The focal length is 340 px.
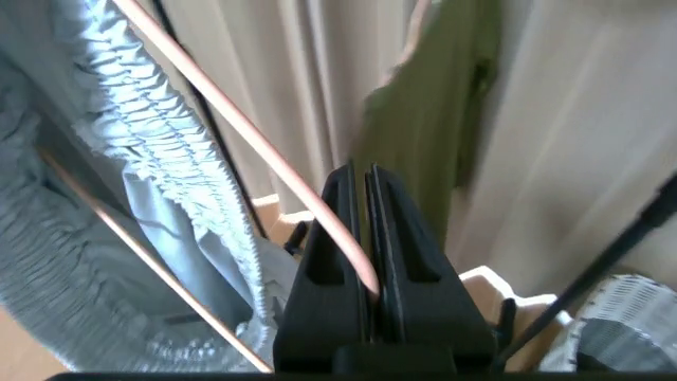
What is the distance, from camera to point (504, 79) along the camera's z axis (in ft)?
2.085

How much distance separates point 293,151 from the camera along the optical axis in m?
1.044

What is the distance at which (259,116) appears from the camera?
0.980 metres
